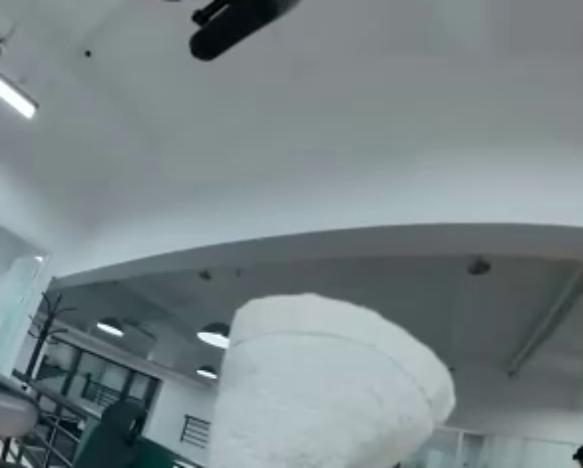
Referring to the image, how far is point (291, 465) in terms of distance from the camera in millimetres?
74

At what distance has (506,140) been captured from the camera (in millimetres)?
1318

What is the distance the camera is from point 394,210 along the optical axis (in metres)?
1.283

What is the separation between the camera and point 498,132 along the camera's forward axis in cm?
136.6

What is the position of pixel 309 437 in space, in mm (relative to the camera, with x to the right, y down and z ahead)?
(7, 63, 80)

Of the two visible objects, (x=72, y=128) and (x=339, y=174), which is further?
(x=72, y=128)

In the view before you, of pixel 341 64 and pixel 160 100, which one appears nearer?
pixel 341 64

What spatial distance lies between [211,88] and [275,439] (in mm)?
2621

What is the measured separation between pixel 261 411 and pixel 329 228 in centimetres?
129.1

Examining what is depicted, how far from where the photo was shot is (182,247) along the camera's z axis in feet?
5.867

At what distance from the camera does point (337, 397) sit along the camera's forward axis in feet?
0.288

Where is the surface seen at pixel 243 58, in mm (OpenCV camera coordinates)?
(-306, -1259, 2142)

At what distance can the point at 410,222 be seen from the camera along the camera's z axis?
1.204 m

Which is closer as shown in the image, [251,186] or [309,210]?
[309,210]

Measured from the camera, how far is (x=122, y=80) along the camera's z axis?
2325 mm

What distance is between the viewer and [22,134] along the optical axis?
2451mm

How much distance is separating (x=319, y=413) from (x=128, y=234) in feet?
8.479

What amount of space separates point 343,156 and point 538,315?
2.987 m

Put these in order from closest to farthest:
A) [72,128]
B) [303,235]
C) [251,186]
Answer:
[303,235] → [251,186] → [72,128]

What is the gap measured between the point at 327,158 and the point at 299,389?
1.698 m

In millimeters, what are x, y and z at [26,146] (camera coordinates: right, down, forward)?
(-2626, -1116, 2561)

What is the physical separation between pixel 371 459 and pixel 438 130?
170.9 cm

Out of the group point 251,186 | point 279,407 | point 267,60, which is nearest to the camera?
point 279,407
